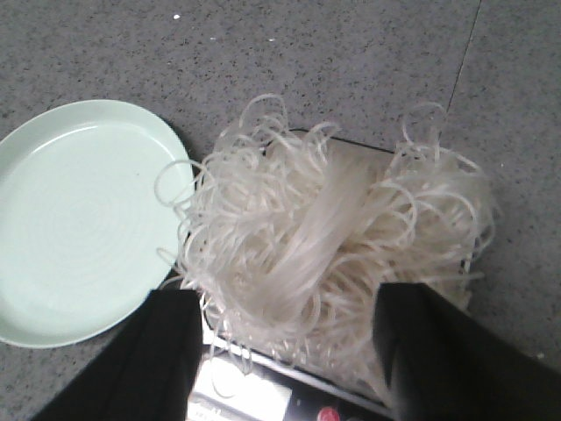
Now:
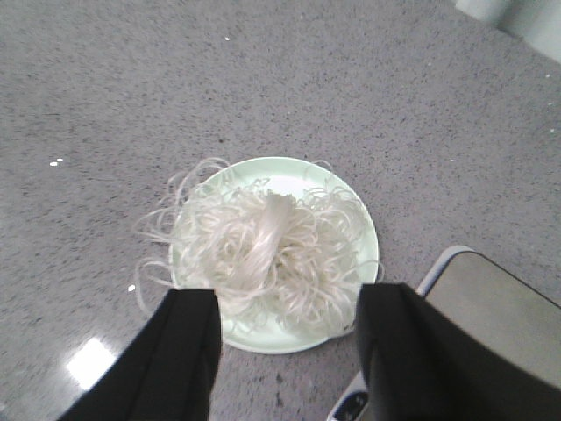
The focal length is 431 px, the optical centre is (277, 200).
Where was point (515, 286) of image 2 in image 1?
[345, 149]
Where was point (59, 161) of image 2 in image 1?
out of view
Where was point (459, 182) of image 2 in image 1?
[282, 61]
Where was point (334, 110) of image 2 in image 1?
[126, 34]
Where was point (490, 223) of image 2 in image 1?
[324, 93]
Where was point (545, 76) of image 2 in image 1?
out of view
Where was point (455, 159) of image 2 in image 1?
[272, 37]
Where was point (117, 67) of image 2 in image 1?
out of view
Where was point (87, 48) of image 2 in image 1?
out of view
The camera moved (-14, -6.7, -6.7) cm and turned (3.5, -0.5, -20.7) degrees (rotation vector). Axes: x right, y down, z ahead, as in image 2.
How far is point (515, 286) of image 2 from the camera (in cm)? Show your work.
Same point in image 1: (345, 149)
Lens distortion: small
With the camera's turn undone = (345, 149) rotated by (-3.5, 0.5, 20.7) degrees = (357, 203)
Parallax in x = 357 - 515 = -158 px
Pixels from centre = 357 - 277 = 80 px
Depth = (focal length * move right - pixels from centre * move ahead) / parallax = (431 * (-14) - 80 * (-6.7)) / (-158) = (-6034 - (-536)) / (-158) = -5498 / (-158) = 34.8 cm
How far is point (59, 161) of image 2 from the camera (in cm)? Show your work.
Same point in image 1: out of view, so can't triangulate
Estimated depth ≈ 44.1 cm
